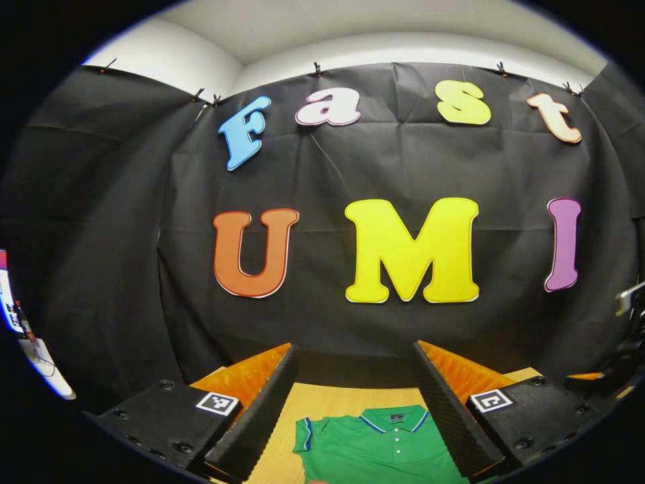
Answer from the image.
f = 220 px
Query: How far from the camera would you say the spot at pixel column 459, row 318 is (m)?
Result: 0.44 metres.
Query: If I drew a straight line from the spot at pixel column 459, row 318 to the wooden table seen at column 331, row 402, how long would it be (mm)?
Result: 435 millimetres.
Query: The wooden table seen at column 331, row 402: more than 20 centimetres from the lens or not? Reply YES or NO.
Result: YES.
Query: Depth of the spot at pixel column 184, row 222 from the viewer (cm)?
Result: 65 centimetres.
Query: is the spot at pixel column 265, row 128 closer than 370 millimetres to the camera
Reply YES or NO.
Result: NO.
